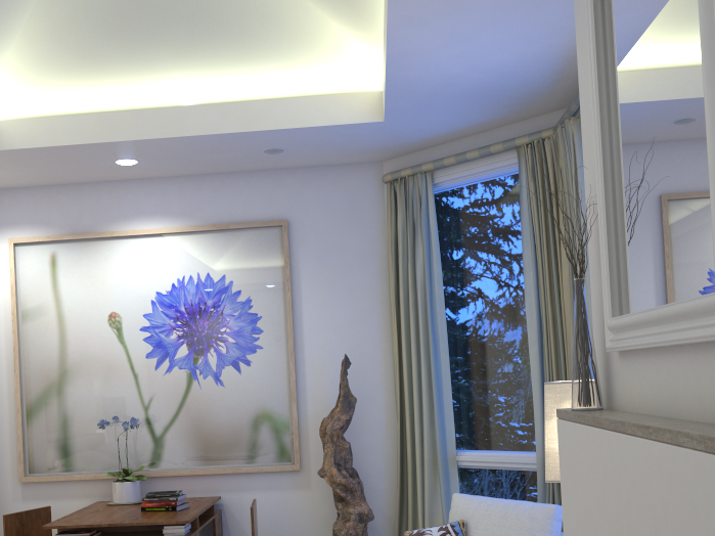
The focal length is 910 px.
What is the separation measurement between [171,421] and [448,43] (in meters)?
2.79

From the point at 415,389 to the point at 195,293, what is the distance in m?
1.41

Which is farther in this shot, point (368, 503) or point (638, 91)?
point (368, 503)

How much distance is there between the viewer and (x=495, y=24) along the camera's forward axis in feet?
11.2

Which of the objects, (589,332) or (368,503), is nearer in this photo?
(589,332)

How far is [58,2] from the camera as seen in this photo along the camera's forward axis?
4233mm

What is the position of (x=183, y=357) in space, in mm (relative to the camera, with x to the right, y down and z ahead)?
(-1023, 524, 5263)

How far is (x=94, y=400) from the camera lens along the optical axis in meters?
5.24

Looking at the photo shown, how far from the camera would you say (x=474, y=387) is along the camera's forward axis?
493 centimetres

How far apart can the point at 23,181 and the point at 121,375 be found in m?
1.27

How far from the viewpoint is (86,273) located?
17.5 feet

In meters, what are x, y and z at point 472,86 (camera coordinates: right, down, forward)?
(0.50, -0.79, 4.11)

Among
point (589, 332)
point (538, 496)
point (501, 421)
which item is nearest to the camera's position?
point (589, 332)

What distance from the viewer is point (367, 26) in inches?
166

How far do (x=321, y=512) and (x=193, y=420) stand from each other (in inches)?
36.3

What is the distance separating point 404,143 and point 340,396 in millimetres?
1429

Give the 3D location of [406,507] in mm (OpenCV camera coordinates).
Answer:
(283, 1368, 5093)

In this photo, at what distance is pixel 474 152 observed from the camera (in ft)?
15.8

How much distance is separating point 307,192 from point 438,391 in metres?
1.40

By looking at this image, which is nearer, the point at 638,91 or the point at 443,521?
the point at 638,91

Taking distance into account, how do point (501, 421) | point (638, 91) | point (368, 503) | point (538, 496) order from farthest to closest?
1. point (368, 503)
2. point (501, 421)
3. point (538, 496)
4. point (638, 91)

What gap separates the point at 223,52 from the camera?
14.8 ft

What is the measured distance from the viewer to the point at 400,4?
3180 millimetres
